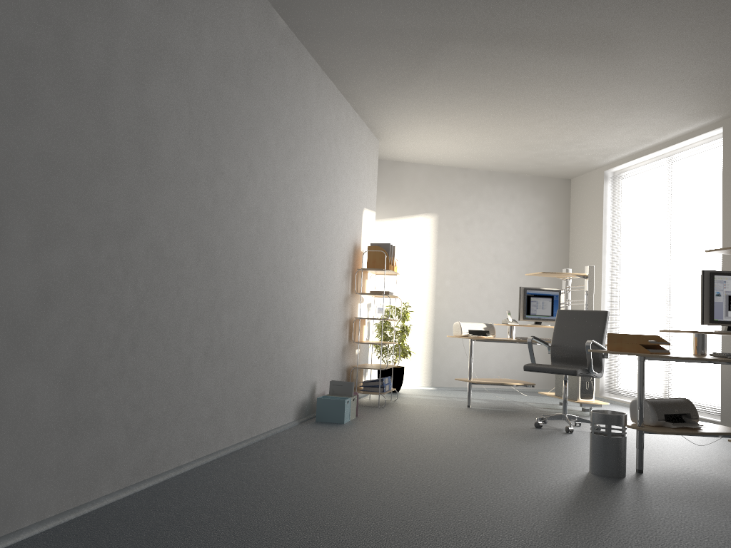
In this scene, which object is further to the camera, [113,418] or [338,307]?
[338,307]

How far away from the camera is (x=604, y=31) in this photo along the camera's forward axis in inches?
178

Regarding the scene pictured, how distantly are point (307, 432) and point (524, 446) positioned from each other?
159 cm

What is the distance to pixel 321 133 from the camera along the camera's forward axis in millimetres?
5486

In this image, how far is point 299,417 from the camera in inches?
203

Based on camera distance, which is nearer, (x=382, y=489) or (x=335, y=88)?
(x=382, y=489)

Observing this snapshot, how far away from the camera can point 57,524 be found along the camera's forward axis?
2459mm

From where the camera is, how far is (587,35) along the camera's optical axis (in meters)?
4.59

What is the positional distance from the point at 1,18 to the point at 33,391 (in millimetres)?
1326

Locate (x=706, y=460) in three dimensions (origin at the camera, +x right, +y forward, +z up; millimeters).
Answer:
(2362, 4387, -1294)

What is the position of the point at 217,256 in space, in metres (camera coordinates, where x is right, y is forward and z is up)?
(-0.87, 3.72, 0.10)

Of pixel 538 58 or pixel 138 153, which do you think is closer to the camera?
pixel 138 153

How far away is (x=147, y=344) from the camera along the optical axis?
306 centimetres

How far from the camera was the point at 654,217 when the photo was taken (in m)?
7.23

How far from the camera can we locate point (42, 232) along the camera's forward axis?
2380mm

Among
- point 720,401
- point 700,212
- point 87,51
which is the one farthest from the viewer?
point 700,212

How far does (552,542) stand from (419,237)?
20.0 ft

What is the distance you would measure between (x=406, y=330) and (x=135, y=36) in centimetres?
543

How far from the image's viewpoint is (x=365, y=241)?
277 inches

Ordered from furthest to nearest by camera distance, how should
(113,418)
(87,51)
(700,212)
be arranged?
1. (700,212)
2. (113,418)
3. (87,51)

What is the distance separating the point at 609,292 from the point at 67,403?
273 inches

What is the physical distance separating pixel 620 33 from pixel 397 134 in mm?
3078

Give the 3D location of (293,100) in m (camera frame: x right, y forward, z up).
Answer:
(-0.55, 4.81, 1.32)
